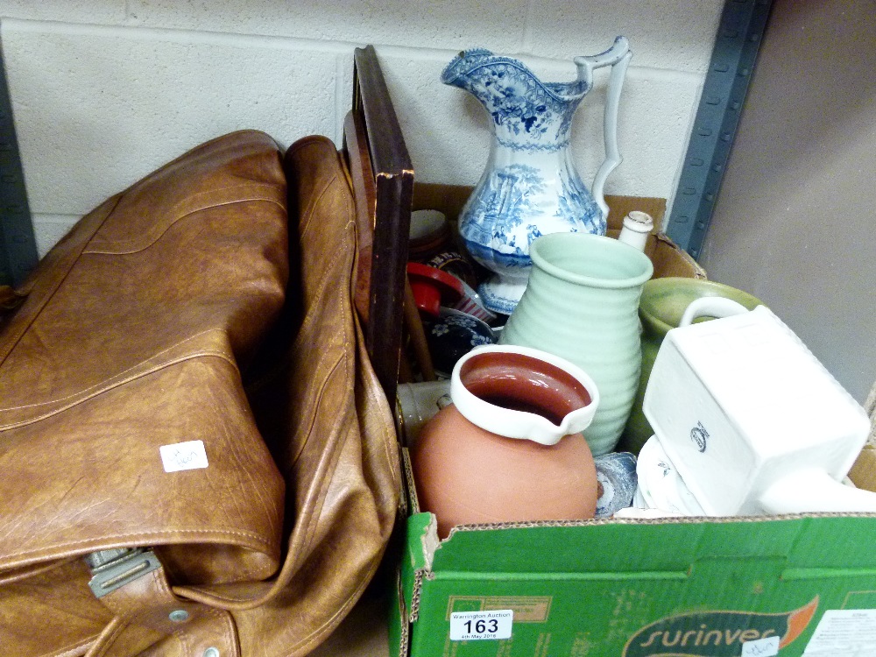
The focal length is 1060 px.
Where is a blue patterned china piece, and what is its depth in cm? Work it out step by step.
Location: (531, 163)
Edges: (505, 313), (575, 58)
Size in pixels = sqrt((575 - 505)^2 + (313 - 58)^2) = 264 px
Physical size ≈ 27.9 cm
Depth = focal length * physical size / size in pixels = 1060 * 27.9 / 264 = 112.0 cm
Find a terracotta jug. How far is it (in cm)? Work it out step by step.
Location: (508, 441)
Edges: (438, 534), (578, 368)
Size in pixels = sqrt((578 - 438)^2 + (534 - 368)^2) = 217 px
Physical size ≈ 17.6 cm
Depth = focal length * physical size / size in pixels = 1060 * 17.6 / 217 = 86.0 cm
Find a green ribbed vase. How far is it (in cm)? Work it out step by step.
Location: (587, 319)
Edges: (566, 233), (617, 443)
Size in pixels = sqrt((617 - 566)^2 + (443 - 233)^2) = 216 px
Physical size ≈ 19.5 cm
Depth = focal length * physical size / size in pixels = 1060 * 19.5 / 216 = 95.7 cm
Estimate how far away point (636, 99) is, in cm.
122.5
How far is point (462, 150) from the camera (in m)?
1.234
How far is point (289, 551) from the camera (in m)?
0.778
